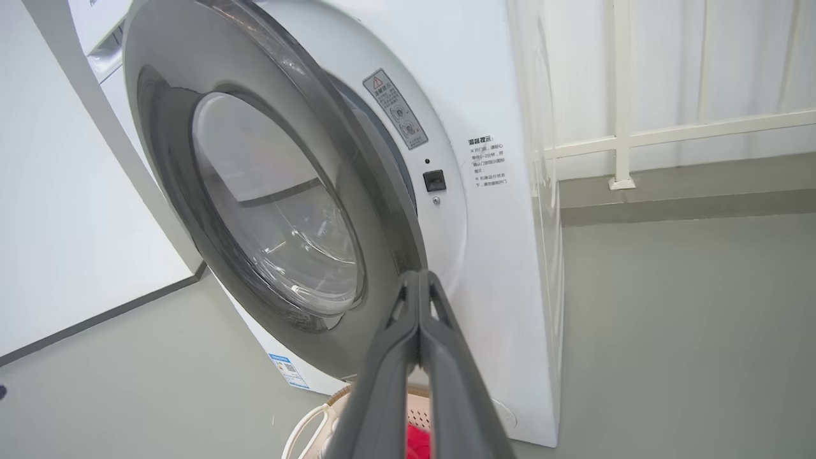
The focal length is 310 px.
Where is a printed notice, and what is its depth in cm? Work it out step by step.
Pixel: (488, 164)
Edge pixels: (485, 136), (491, 186)
Span in the image = sqrt((491 - 485)^2 + (186 - 136)^2) = 50 px
Physical span: about 4.8 cm
Depth = focal length * physical span / span in the image = 310 * 4.8 / 50 = 29.8 cm
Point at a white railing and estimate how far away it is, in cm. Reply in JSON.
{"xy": [627, 139], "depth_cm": 104.1}
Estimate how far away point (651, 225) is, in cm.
100.7
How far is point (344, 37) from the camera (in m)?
0.31
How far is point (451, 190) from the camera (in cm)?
35.3
